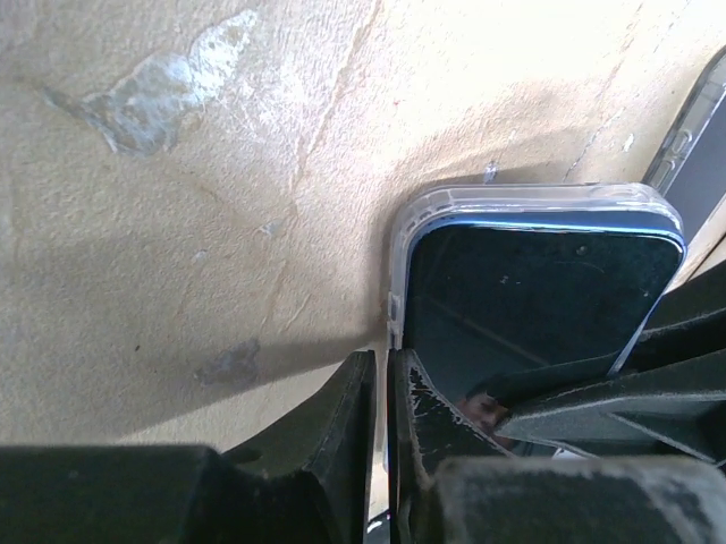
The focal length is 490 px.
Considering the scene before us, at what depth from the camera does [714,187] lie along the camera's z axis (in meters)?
0.212

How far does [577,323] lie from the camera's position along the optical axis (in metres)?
0.136

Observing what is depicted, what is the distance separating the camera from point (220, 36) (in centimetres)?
7.6

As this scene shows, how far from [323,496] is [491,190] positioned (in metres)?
0.083

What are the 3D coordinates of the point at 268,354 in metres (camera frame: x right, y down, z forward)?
(-0.024, 0.022, 0.131)

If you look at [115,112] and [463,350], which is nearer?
[115,112]

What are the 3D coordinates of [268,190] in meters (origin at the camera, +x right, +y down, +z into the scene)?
(-0.018, -0.016, 0.098)

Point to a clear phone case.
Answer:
(534, 198)

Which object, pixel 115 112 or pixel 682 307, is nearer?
pixel 115 112

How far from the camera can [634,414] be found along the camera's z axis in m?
0.158

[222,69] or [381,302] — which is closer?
[222,69]

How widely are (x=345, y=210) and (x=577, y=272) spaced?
6.2 cm

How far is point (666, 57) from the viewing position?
144 mm

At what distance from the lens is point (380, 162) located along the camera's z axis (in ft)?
0.358

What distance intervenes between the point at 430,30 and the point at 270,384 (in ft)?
0.325

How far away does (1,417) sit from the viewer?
0.099 meters

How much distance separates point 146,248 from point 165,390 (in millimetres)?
42

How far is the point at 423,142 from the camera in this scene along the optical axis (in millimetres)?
112
